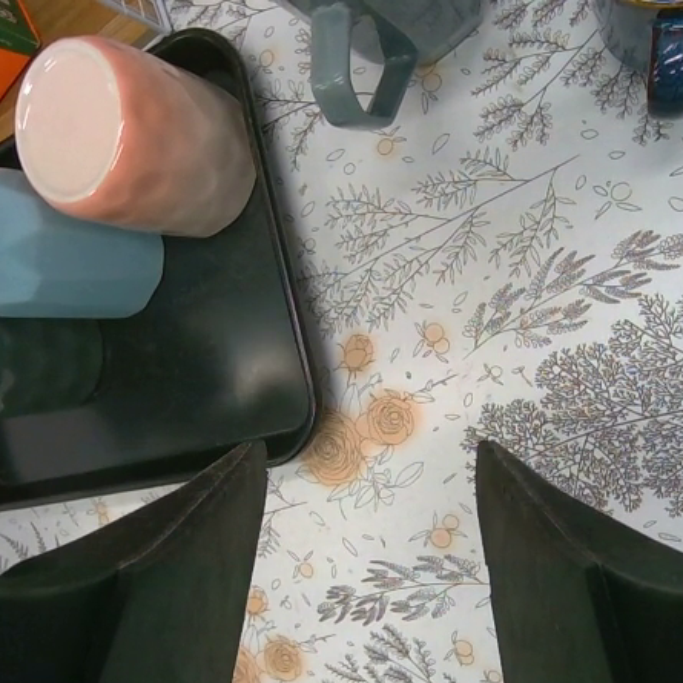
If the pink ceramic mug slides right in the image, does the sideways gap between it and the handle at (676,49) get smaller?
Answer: yes
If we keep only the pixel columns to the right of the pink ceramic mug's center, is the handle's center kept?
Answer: yes
